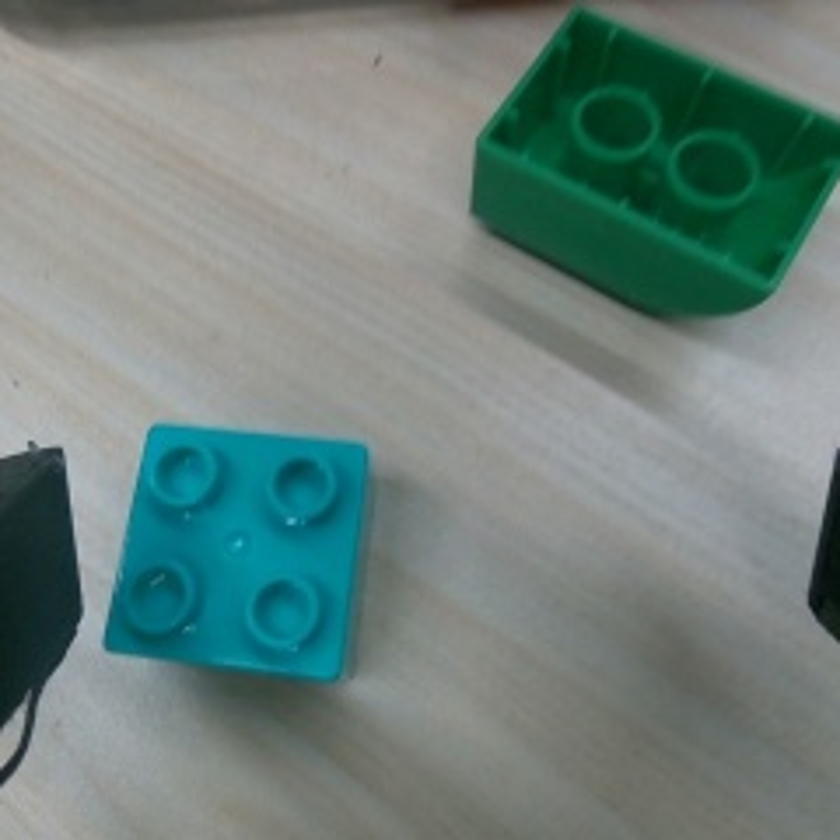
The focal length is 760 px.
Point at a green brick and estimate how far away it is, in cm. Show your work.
Location: (659, 173)
Edges: (596, 284), (706, 65)
Size in the image = √((706 − 596)² + (284 − 65)²) = 245 px
Physical size ≈ 3.6 cm
Depth = focal length × physical size / size in the image = 760 × 3.6 / 245 = 11.2 cm
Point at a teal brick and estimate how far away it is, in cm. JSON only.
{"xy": [239, 554], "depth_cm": 10.2}
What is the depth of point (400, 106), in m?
0.15
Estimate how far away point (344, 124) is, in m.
0.15
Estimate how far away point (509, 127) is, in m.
0.12
